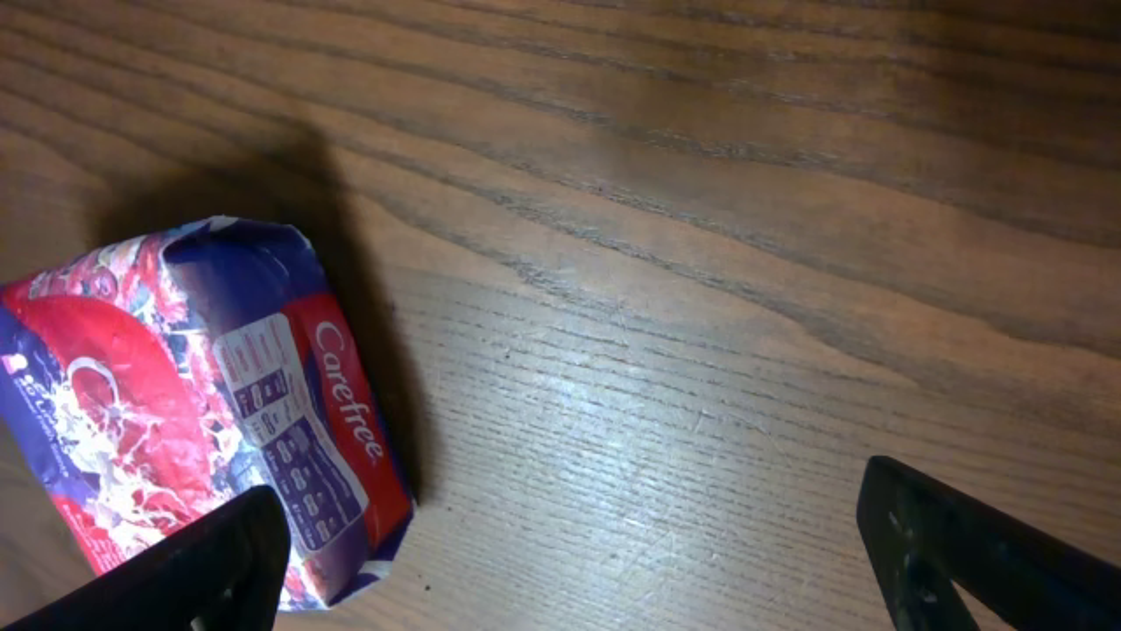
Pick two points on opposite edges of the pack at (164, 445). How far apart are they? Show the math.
True size ≈ 12.1 cm
Edge pixels: (46, 490), (363, 372)
Size in the image = √((363 - 46)² + (490 - 372)²) = 338 px
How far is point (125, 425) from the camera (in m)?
0.168
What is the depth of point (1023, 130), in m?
0.129
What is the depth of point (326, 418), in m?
0.191
